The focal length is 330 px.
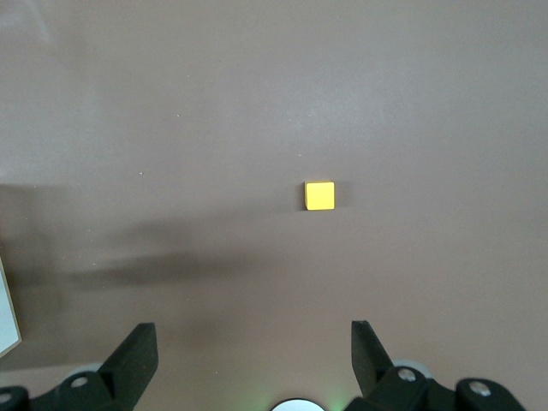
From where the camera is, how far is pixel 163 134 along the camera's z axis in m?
0.642

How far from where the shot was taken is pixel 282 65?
61.6cm

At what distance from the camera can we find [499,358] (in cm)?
70.3

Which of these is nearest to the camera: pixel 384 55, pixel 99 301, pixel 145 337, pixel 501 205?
pixel 145 337

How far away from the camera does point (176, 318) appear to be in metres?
0.705

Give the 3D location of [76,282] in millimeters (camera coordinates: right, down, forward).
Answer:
(-422, 161, 695)

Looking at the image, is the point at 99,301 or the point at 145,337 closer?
the point at 145,337

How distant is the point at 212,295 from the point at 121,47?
51.7cm

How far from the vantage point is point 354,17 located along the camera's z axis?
60.0 centimetres

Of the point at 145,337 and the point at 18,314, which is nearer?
the point at 145,337

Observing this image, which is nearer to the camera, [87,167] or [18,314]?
[87,167]

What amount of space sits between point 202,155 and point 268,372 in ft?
1.596

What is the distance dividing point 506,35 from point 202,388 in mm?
933

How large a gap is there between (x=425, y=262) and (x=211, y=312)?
1.497 ft

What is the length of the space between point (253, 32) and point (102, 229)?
0.489 metres

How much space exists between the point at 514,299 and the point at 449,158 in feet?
1.080

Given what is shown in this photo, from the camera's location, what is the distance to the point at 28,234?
679mm

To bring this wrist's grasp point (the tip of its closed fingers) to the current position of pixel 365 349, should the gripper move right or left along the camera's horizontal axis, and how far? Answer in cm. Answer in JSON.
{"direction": "right", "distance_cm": 4.5}

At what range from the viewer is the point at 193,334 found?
710mm

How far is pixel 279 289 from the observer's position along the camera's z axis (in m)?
0.689

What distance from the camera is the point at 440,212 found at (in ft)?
2.148

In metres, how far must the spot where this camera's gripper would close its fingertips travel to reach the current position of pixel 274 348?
0.599

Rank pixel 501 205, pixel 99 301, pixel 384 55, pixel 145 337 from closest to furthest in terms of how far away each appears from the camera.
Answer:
pixel 145 337 < pixel 384 55 < pixel 501 205 < pixel 99 301

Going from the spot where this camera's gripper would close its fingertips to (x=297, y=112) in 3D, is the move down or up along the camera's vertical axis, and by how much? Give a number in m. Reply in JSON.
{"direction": "up", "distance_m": 0.239}

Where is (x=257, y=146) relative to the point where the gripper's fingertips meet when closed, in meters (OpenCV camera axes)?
(-0.026, -0.176, 0.479)

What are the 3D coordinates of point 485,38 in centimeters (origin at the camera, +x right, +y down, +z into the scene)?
(38.2, -30.8, 60.1)

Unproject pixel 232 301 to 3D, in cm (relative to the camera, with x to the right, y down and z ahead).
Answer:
(-9.2, 20.0, 69.6)
